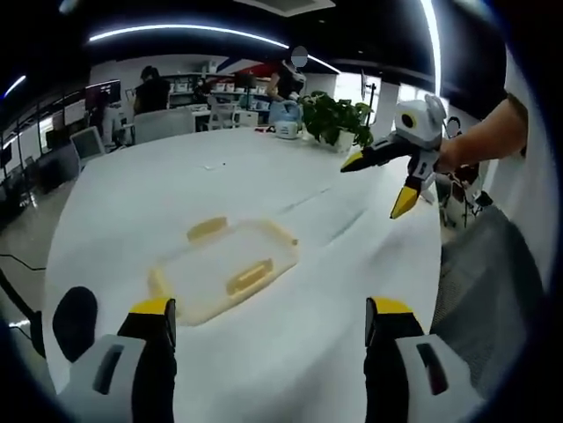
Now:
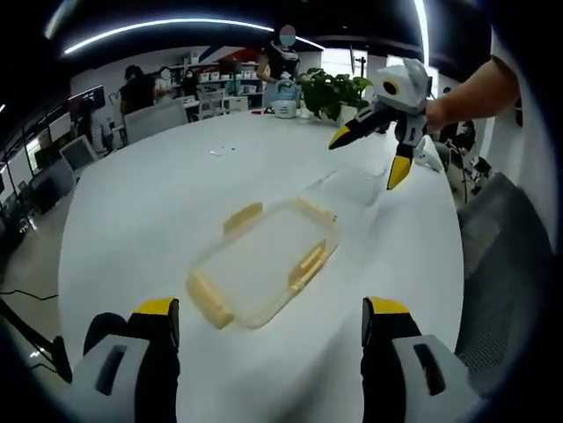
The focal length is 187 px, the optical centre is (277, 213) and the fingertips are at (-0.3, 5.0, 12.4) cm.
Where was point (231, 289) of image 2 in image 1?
[183, 290]
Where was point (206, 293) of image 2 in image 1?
[162, 290]
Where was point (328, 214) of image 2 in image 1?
[288, 237]
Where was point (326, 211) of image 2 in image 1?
[287, 234]
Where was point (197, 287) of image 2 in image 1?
[155, 286]
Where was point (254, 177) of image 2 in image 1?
[234, 194]
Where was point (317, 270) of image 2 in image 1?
[262, 285]
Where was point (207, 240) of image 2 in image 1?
[174, 245]
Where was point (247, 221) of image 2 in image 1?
[210, 233]
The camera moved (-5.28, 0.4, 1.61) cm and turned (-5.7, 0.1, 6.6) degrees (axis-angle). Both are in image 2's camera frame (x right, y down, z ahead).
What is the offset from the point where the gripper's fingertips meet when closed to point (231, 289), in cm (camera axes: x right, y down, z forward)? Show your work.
Same point in image 1: (183, 290)
Lens distortion: too large to triangulate
Estimated depth ~ 17.6 cm
Right of the camera ~ -4.7 cm
Down from the camera ~ 7.7 cm
From the fingertips = (right, down, depth) - fingertips = (-4.7, 7.7, 17.6) - (-0.3, 5.0, 12.4) = (-4.4, 2.7, 5.2) cm
Between the fingers? no
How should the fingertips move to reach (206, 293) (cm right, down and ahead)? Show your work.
Same point in image 1: (162, 290)
Lens distortion: too large to triangulate
Estimated depth ~ 15.7 cm
Right of the camera ~ -6.8 cm
Down from the camera ~ 7.5 cm
From the fingertips = (right, down, depth) - fingertips = (-6.8, 7.5, 15.7) - (-0.3, 5.0, 12.4) = (-6.5, 2.5, 3.3) cm
Between the fingers? no
